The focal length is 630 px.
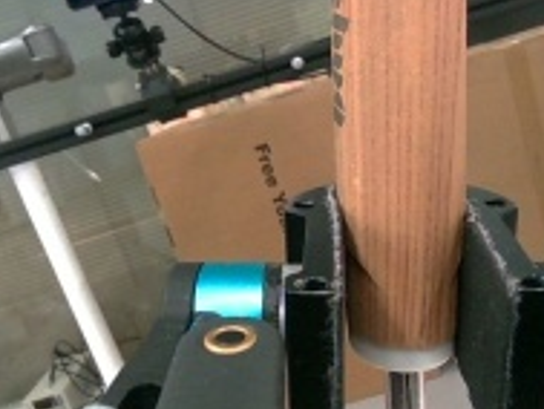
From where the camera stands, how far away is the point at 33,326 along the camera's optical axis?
8.536 feet

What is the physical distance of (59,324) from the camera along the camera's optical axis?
2.593 meters

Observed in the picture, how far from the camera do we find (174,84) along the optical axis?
3.304 ft

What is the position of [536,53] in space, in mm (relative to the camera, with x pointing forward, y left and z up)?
(1632, -714, 408)

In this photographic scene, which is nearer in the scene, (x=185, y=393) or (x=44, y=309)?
(x=185, y=393)

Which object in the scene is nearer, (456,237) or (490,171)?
(456,237)

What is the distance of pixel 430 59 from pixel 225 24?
246.3 cm

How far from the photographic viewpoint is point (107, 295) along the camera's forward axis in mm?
2561

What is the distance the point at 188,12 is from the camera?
8.088ft

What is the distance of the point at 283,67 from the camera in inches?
39.08

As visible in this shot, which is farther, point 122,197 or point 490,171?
point 122,197

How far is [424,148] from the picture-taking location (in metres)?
0.088

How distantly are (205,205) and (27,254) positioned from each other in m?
1.113

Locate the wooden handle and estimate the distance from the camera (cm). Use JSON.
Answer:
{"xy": [401, 90], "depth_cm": 8.7}

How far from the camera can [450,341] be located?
3.94 inches

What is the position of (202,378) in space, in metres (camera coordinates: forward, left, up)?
(0.063, 0.007, -0.017)

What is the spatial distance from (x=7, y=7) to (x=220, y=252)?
1.398m

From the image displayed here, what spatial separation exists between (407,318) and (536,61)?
173.7 centimetres
